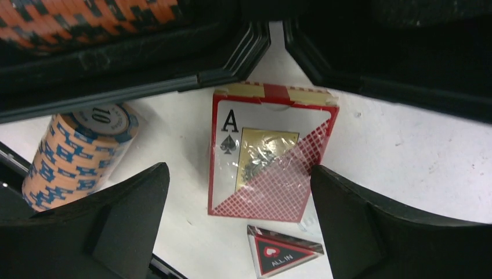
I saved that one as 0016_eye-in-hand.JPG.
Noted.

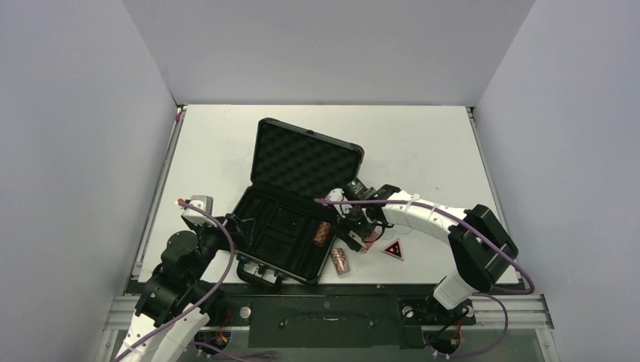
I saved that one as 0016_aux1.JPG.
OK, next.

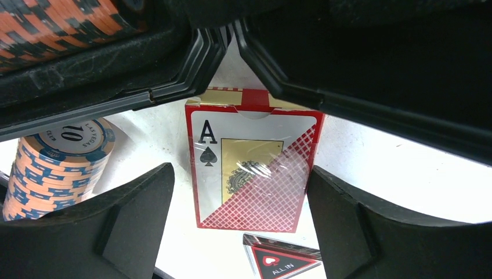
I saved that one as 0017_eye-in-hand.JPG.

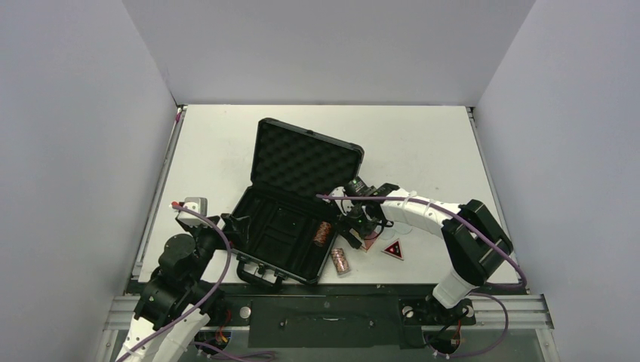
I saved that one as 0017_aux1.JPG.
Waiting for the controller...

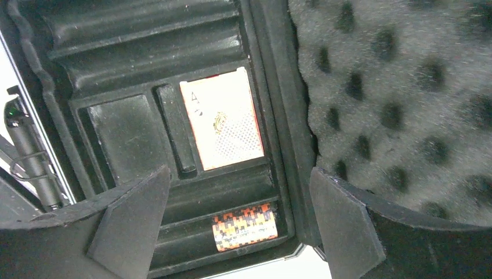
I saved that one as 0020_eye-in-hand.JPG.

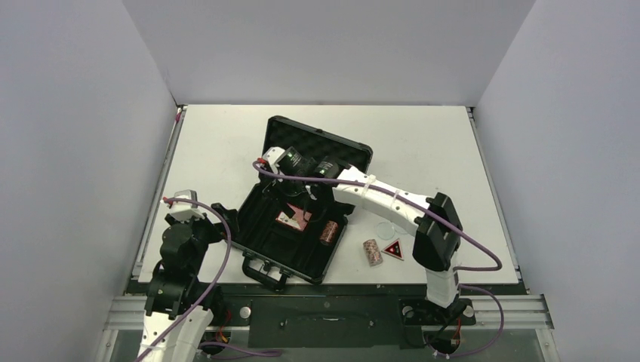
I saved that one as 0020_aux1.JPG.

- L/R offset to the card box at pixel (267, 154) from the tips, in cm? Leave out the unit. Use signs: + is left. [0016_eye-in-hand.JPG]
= -1.6
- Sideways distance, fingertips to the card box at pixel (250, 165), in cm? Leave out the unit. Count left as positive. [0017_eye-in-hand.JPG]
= -0.7
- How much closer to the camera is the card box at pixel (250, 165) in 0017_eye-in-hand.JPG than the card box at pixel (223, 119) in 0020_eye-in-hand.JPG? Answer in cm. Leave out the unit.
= 12.0
